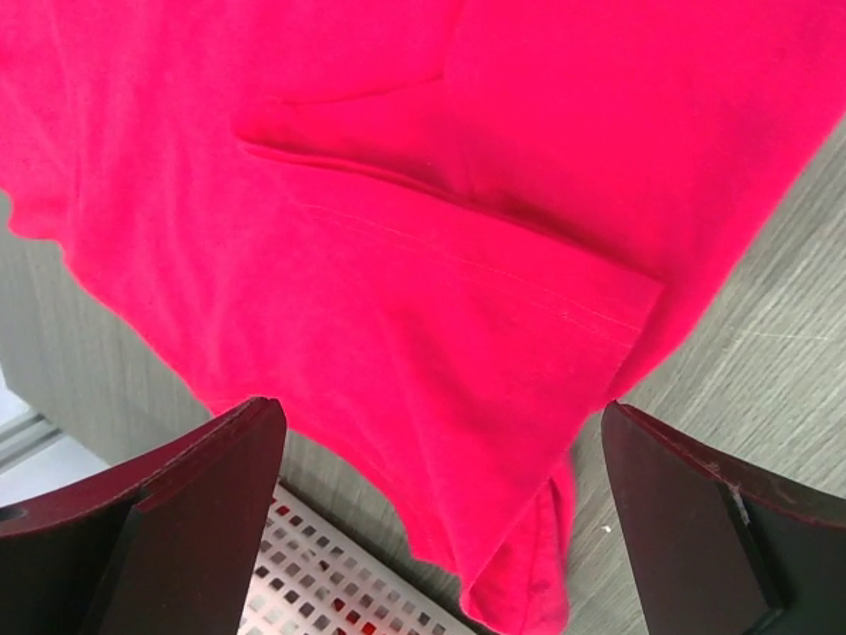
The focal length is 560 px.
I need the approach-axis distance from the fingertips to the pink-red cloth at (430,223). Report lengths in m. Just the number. 0.088
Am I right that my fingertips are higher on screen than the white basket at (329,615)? yes
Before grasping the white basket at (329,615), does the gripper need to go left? yes
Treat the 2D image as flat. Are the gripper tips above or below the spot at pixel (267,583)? above
